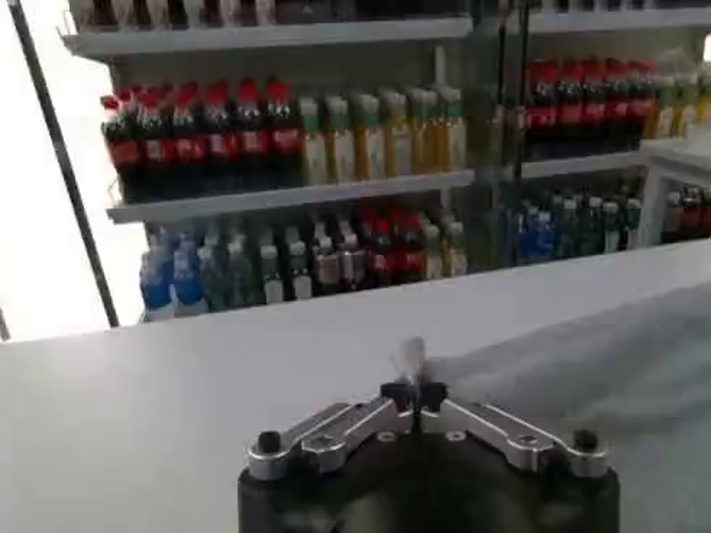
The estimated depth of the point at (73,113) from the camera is 162.4 cm.
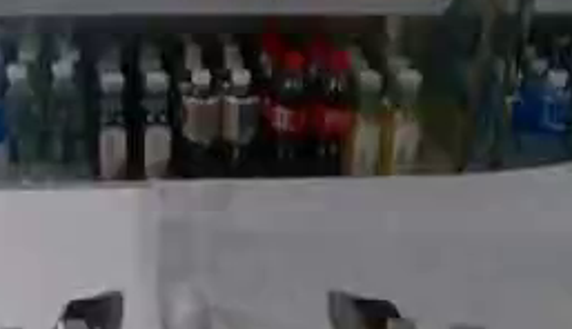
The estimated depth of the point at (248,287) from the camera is 36.0 cm.
